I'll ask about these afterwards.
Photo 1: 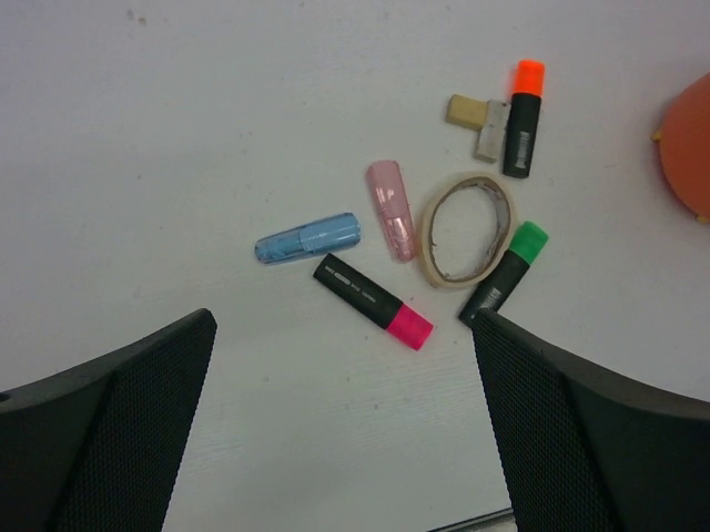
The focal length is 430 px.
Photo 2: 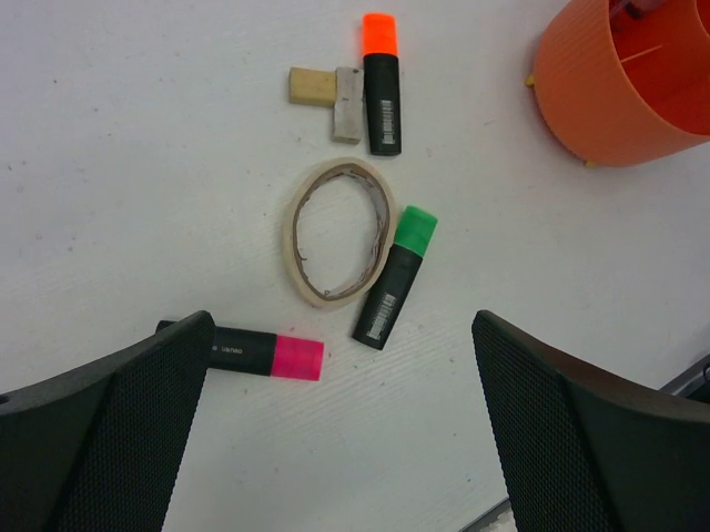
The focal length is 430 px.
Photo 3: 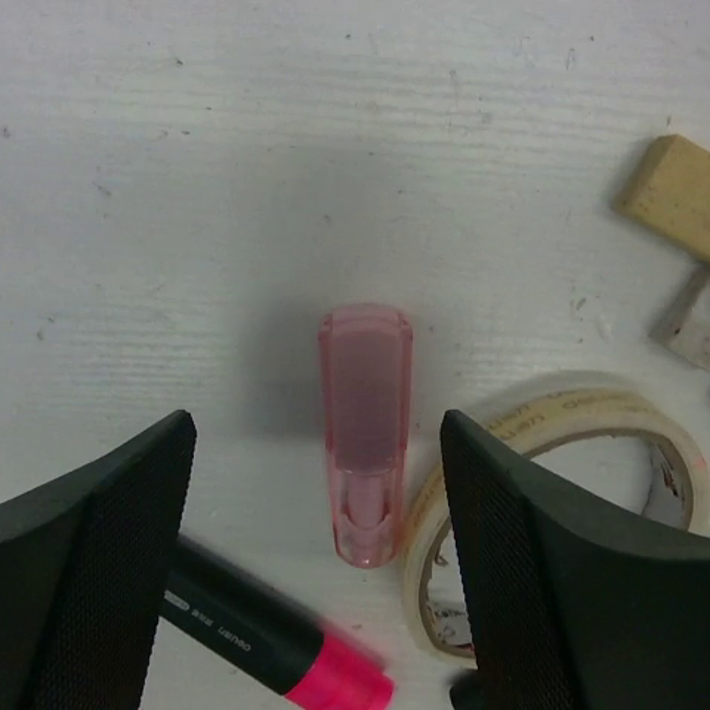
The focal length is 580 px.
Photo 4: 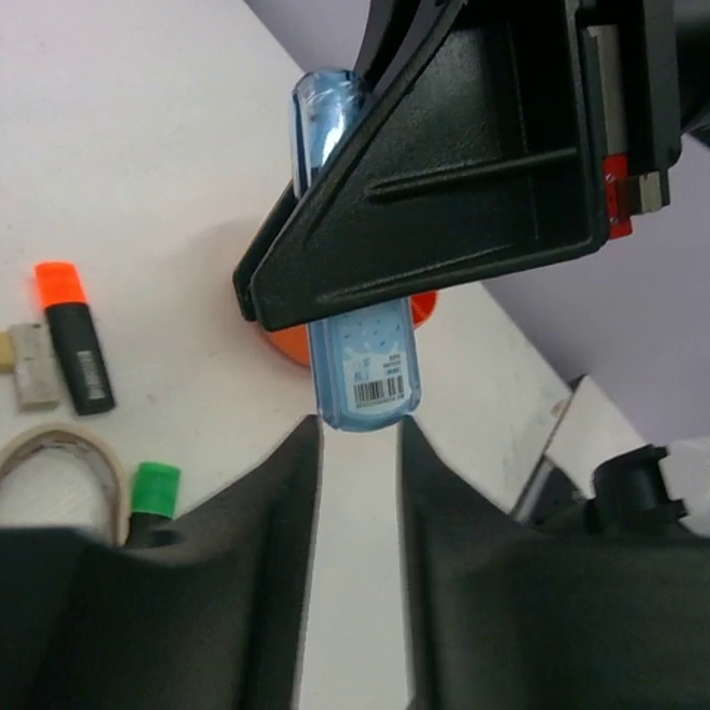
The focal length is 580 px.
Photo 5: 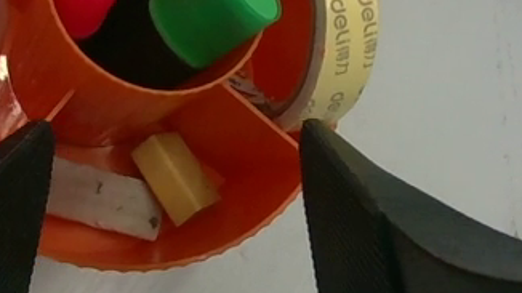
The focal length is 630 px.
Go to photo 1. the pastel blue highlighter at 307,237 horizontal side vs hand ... left
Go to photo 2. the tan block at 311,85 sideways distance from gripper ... 26mm left
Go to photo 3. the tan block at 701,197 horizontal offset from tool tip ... 101mm right
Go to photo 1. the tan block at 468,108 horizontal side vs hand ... right
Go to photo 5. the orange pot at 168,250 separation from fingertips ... 66mm
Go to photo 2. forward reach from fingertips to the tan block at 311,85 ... 217mm
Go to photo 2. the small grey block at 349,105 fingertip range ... 215mm
